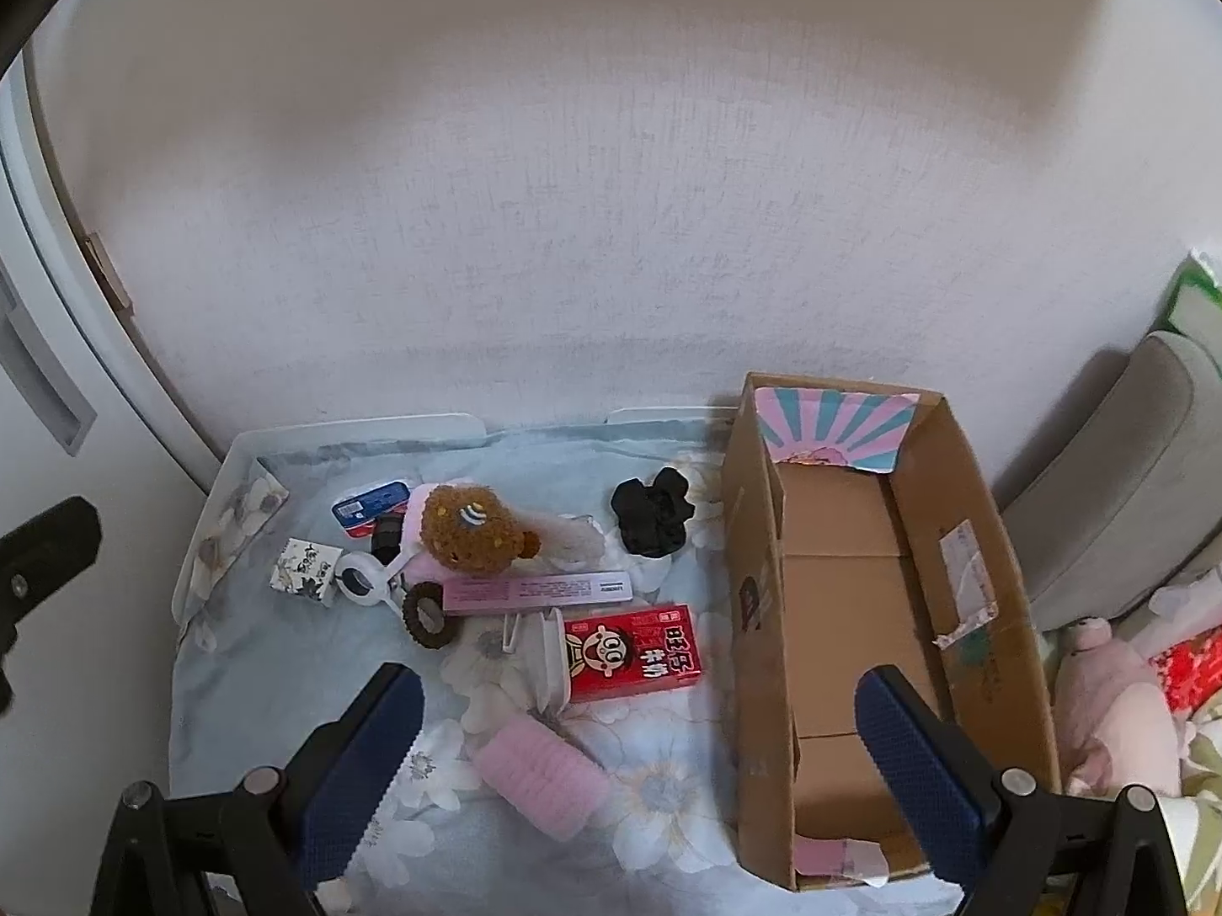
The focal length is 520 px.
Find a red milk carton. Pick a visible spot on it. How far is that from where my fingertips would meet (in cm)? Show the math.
Where the fingertips would meet: pixel (641, 664), depth ~ 12.9 cm
Red milk carton: pixel (637, 651), depth ~ 32.0 cm
Ahead = object depth - fingertip depth = 32.0 - 12.9 = 19.1 cm
Right of the fingertips ~ -0.1 cm
Down from the fingertips ~ 4.5 cm
Total distance = sqrt(ahead**2 + right**2 + down**2) = sqrt(19.1**2 + (-0.1)**2 + 4.5**2) = 19.6 cm
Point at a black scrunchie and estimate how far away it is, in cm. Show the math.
Pixel: (654, 507)
Opposite edges: (616, 526), (690, 504)
Size in the image = sqrt((690 - 616)**2 + (526 - 504)**2) = 77 px
Physical size ~ 5.5 cm
Depth = focal length * physical size / size in the image = 520 * 5.5 / 77 = 37.1 cm
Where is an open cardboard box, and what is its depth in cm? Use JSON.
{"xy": [855, 621], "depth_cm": 35.7}
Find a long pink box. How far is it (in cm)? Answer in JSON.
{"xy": [536, 592], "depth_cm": 35.4}
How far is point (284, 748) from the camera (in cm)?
29.7
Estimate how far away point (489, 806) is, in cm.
29.0
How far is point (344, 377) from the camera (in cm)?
37.3
